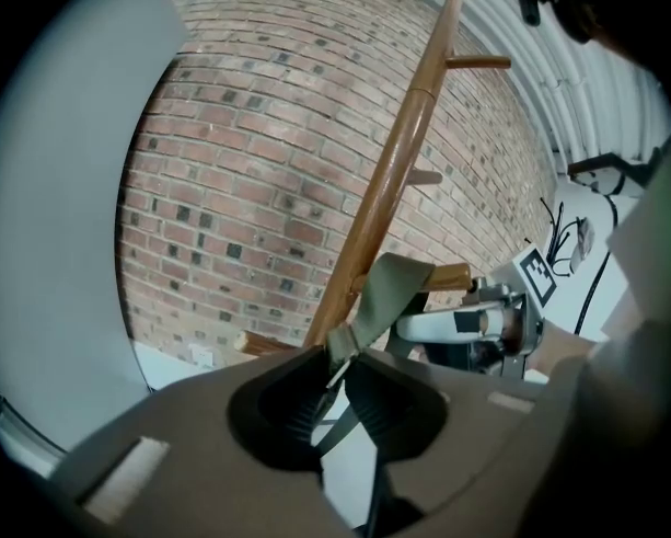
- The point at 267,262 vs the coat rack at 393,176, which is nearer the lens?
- the coat rack at 393,176
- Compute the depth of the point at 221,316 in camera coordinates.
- 18.9in
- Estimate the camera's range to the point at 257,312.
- 19.9in
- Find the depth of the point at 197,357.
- 20.1in
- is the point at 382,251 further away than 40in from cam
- no
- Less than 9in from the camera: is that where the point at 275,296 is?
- no
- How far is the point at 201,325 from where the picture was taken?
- 18.6in
